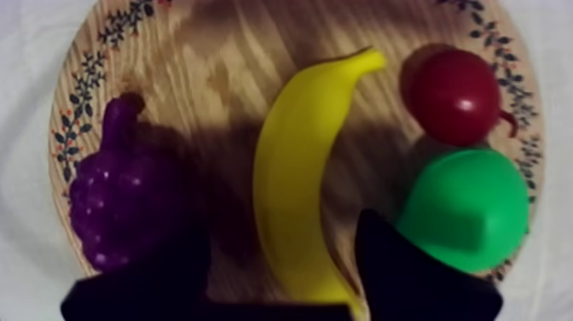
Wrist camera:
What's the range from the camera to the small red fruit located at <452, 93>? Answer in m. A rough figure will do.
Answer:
around 0.13 m
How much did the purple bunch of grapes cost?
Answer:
The photo can't tell us what the grapes cost.
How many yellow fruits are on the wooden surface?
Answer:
Just one
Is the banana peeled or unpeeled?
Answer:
Unpeeled
